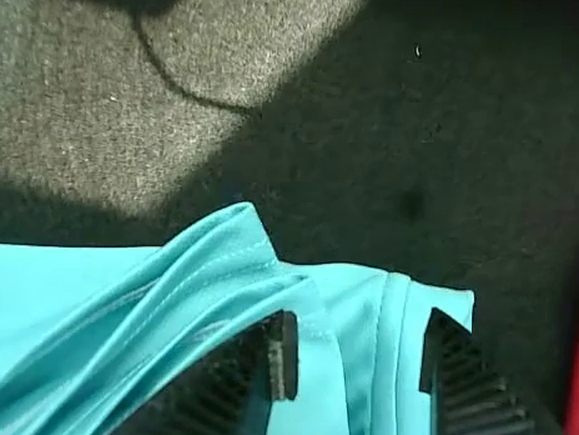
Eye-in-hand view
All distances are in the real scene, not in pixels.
| the spot at pixel (482, 256) → the spot at pixel (568, 296) length | 3.2 centimetres |
| the spot at pixel (350, 231) depth estimate | 19.0 centimetres |
| deeper of the spot at pixel (553, 301) and the spot at pixel (228, 426) | The spot at pixel (553, 301) |
| the spot at pixel (568, 296) depth | 18.6 centimetres |
| depth to the spot at pixel (327, 185) | 19.0 centimetres |
